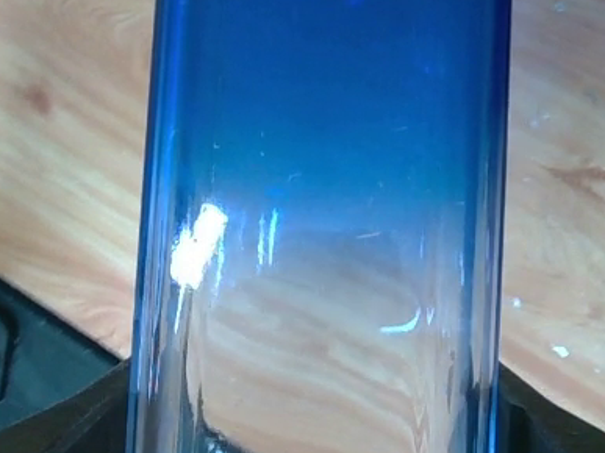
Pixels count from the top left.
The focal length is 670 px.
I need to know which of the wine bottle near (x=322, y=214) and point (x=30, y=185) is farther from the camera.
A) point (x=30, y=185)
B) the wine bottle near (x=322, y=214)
A
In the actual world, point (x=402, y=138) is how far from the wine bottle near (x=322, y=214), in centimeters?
1.7 centimeters.
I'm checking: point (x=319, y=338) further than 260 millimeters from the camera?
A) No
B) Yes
A
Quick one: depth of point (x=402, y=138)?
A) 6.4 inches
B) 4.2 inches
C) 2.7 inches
B
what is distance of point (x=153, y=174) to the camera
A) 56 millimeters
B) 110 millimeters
B
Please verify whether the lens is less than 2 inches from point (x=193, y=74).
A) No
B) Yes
A
